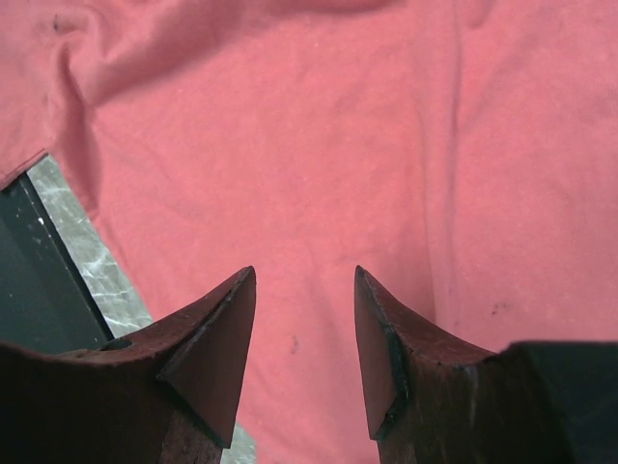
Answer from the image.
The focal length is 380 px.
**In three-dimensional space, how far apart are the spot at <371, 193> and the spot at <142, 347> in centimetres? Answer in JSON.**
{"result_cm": 19.2}

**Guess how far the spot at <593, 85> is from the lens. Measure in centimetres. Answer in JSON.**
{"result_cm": 21.2}

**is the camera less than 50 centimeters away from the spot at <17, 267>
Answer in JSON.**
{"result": true}

